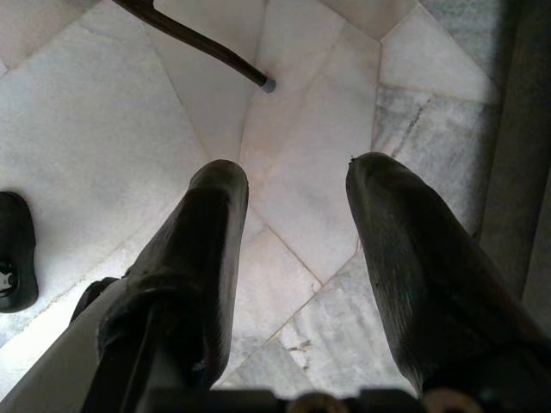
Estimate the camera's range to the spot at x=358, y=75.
I'd estimate 66 cm.
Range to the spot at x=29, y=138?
I'd estimate 58 cm.
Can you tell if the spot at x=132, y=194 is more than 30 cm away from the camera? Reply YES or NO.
YES
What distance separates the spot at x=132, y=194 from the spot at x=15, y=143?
Straight line: 20 cm.
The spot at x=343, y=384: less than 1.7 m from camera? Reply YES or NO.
YES
